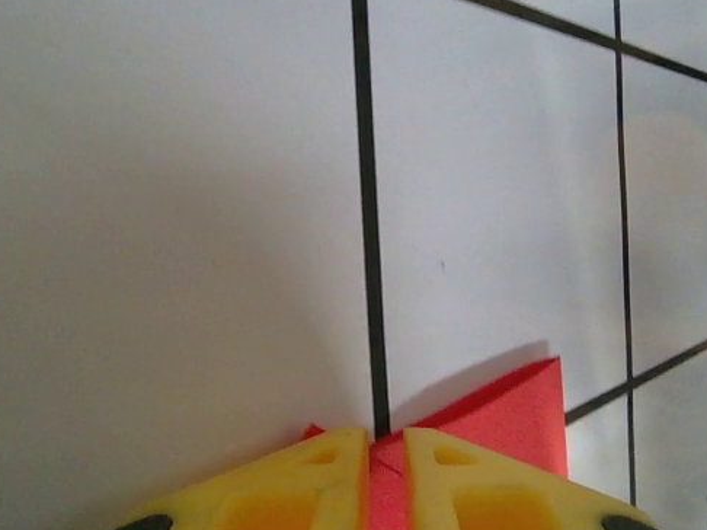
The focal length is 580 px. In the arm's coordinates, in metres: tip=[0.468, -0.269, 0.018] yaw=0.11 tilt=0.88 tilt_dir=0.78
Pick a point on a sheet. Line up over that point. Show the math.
Sheet: at (501, 414)
Where the gripper would land: (351, 444)
Error right in the picture ~ 0.039 m
Error up in the picture ~ 0.000 m
Picture right, in the arm's axes = (cos(yaw), sin(yaw)) = (cos(0.11), sin(0.11)) = (0.994, 0.110)
Picture up, in the arm's axes = (-sin(yaw), cos(yaw)) = (-0.110, 0.994)
Move = error right * picture right + error up * picture up = 0.039 * (0.994, 0.110) + 0.000 * (-0.110, 0.994) = (0.039, 0.004) m
Goal = tip + move = (0.468, -0.269) + (0.039, 0.004) = (0.507, -0.265) m
Distance to move = sqrt(0.039**2 + 0.004**2) = 0.039 m
Lined up before moving (within 0.02 m)? 0.039 >= 0.02, so no
